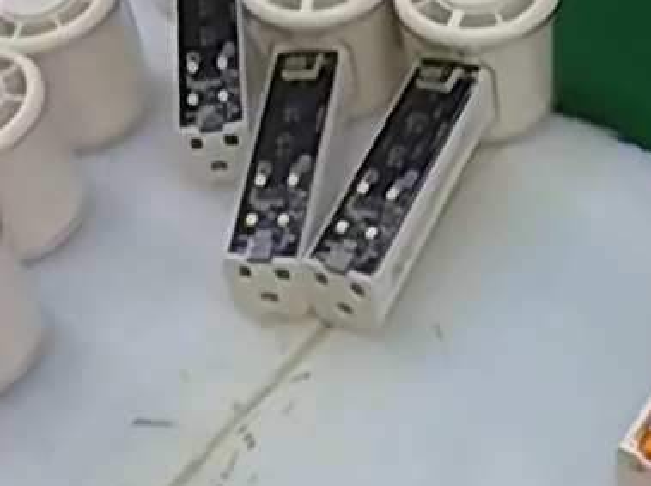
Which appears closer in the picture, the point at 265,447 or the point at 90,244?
the point at 265,447

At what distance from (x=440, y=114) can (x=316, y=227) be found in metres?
0.059

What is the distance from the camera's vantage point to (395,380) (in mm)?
442

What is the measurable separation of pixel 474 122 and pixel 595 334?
3.62 inches

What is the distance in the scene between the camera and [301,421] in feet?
1.428

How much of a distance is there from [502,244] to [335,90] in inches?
3.25

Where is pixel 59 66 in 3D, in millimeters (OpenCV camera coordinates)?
(-98, -65, 505)

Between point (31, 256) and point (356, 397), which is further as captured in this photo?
point (31, 256)

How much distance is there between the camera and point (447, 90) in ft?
1.538

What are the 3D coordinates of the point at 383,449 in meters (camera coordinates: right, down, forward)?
(0.018, 0.064, 0.425)

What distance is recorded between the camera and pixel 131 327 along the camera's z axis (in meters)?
0.469

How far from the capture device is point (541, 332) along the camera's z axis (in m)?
0.446

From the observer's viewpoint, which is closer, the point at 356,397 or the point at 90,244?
the point at 356,397

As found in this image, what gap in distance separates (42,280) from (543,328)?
0.570 feet

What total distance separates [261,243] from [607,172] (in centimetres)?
13.0

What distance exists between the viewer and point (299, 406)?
439 millimetres

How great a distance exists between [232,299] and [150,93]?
10.9 centimetres

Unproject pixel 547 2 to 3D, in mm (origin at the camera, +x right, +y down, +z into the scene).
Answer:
(77, -84, 477)

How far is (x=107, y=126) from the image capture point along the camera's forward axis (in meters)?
0.525

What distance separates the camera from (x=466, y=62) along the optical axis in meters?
0.476

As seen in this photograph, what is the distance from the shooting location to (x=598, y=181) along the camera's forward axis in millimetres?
485
